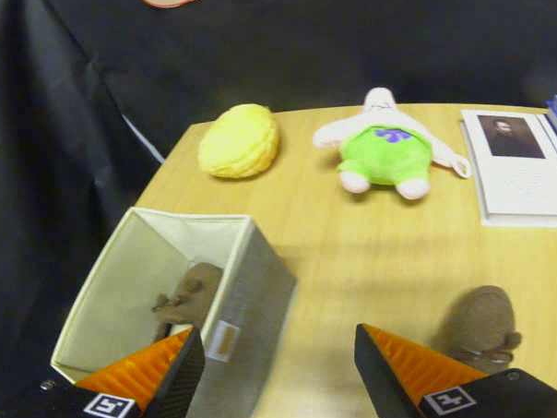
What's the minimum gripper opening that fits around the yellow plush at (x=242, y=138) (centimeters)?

14.8cm

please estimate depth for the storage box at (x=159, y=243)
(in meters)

0.398m

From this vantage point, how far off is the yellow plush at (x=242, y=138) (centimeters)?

53.2cm

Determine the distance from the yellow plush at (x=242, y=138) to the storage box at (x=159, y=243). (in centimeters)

26.1cm

